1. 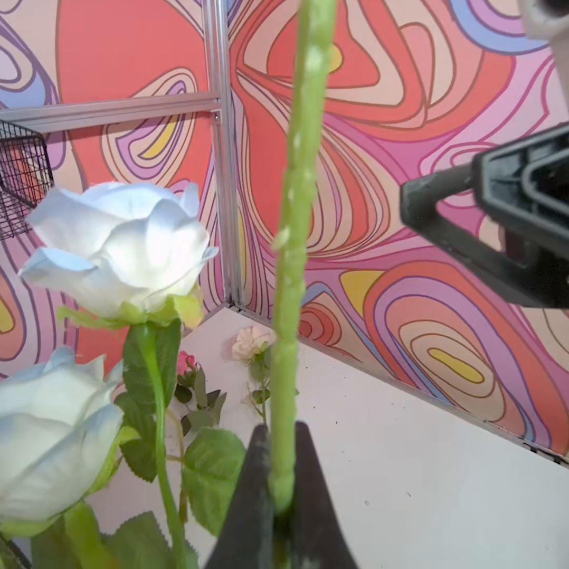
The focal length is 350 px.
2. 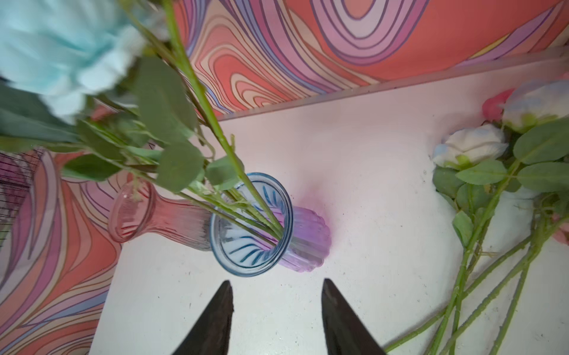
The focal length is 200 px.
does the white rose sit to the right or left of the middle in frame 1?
Left.

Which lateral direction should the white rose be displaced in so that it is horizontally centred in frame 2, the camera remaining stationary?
Left.

